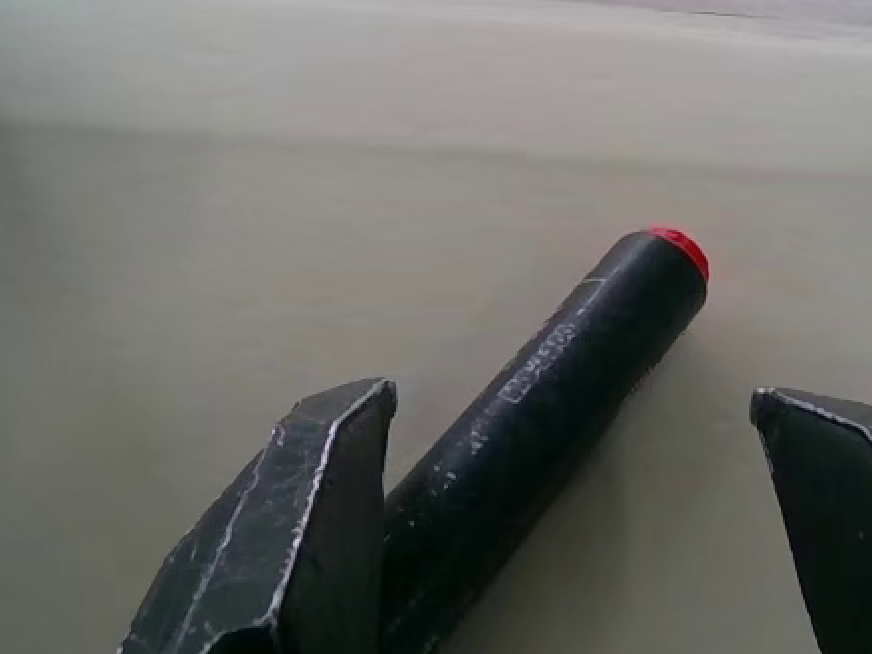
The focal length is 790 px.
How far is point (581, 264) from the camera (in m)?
0.144
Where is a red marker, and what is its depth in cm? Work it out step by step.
Pixel: (547, 381)
Opposite edges: (457, 418), (556, 495)
Size in pixels = √((556 - 457)² + (495 - 418)²) = 125 px
Actual size ≈ 1.8 cm
Distance = focal length × actual size / size in pixels = 790 × 1.8 / 125 = 11.4 cm
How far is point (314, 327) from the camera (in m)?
0.129
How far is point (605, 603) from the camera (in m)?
0.111
